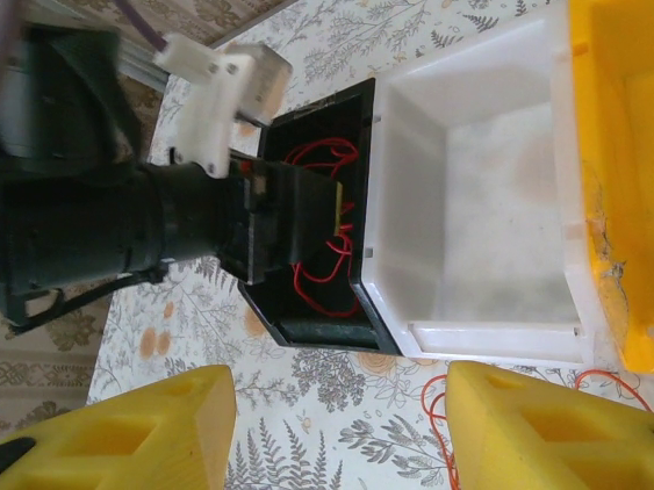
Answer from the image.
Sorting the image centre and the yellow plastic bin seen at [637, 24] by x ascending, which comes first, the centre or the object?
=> the centre
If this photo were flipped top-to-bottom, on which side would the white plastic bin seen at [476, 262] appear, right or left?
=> right
